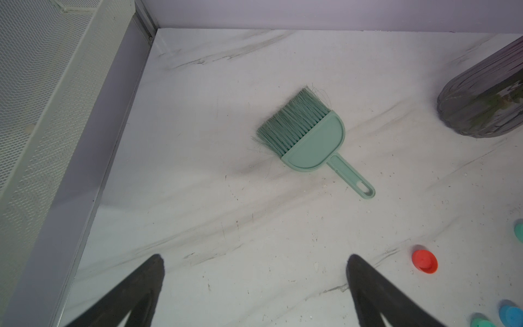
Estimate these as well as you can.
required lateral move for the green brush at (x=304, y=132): right
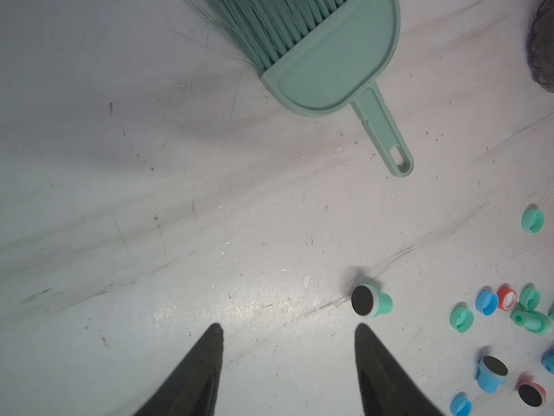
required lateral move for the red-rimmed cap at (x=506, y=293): right
